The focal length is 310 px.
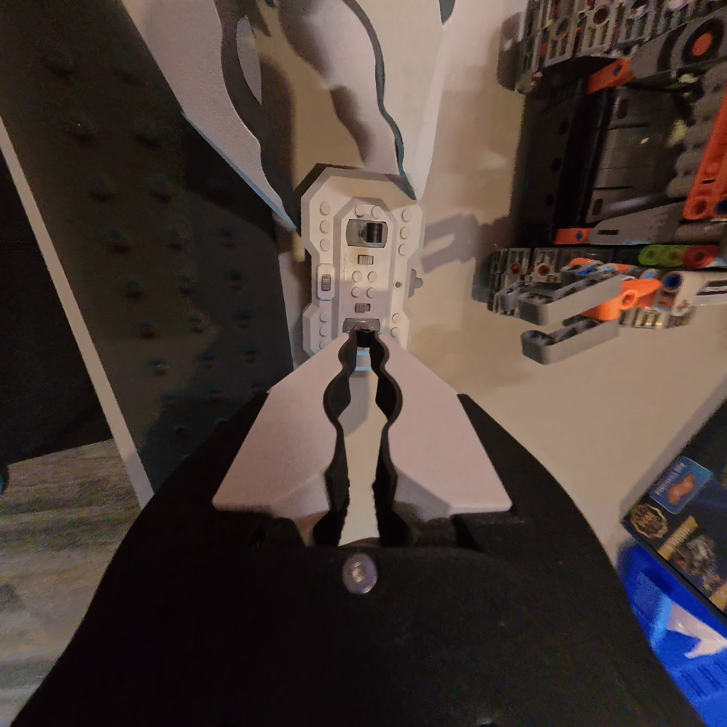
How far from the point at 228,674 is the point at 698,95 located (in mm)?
246

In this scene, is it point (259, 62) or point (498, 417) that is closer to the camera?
point (259, 62)

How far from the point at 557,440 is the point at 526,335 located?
208mm

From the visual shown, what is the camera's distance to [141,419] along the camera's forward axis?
178 mm

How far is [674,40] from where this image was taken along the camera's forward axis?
11.1 cm

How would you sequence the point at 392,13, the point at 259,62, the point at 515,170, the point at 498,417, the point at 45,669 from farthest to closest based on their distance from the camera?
the point at 45,669
the point at 498,417
the point at 515,170
the point at 259,62
the point at 392,13

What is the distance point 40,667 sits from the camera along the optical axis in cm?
135.7

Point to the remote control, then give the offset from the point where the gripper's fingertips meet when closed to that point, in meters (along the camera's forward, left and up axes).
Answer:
(360, 267), offset (0.004, 0.002, 0.034)

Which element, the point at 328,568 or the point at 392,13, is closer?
the point at 328,568

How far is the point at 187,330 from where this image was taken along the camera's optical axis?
6.54 inches

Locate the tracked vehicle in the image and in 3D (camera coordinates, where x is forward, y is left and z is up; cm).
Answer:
(609, 197), at (15.3, -12.4, 8.3)

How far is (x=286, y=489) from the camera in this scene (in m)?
0.07

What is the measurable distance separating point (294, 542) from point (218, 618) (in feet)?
0.05

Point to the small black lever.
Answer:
(364,337)

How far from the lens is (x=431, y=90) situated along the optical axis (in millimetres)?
101

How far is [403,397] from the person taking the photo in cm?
9.3

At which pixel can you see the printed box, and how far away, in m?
(676, 531), 0.288 m

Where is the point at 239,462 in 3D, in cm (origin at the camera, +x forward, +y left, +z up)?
(7.2, 2.9, -2.3)

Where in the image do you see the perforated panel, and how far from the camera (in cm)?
(157, 236), 14.7 cm

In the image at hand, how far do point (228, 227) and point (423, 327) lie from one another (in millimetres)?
132

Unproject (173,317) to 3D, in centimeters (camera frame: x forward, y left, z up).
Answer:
(16.2, 10.1, 2.4)

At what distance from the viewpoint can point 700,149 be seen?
0.353 ft
